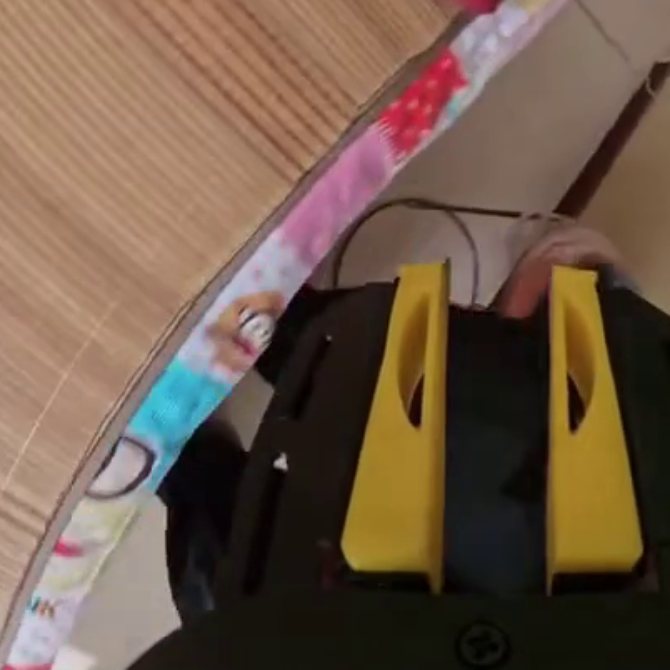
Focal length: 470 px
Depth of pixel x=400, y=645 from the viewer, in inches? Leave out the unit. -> 2.0
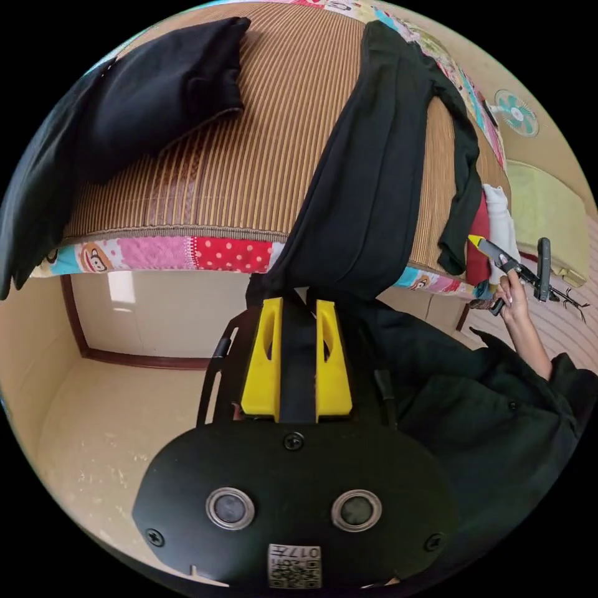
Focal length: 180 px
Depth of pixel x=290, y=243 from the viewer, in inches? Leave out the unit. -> 8.8
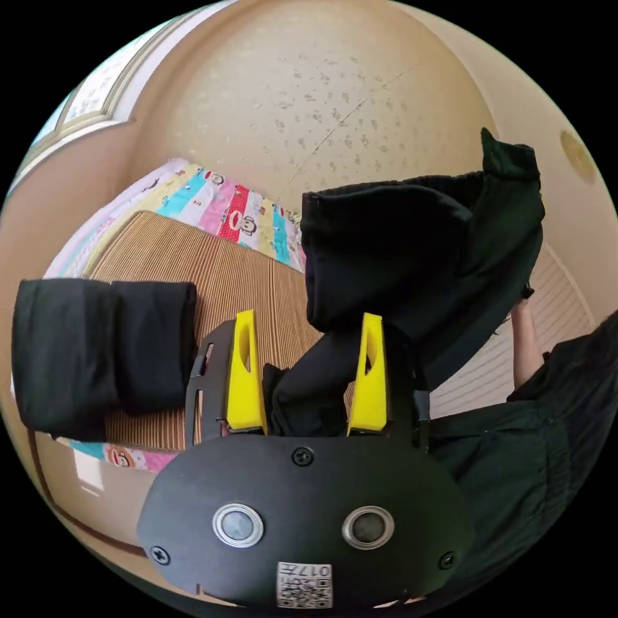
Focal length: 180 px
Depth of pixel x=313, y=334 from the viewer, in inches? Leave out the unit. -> 30.4
